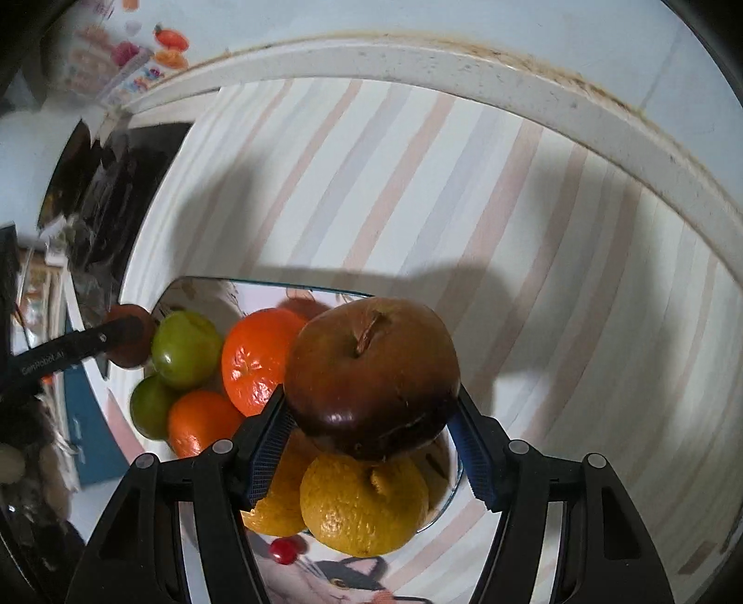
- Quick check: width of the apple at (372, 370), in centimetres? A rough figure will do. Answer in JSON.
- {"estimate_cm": 6}
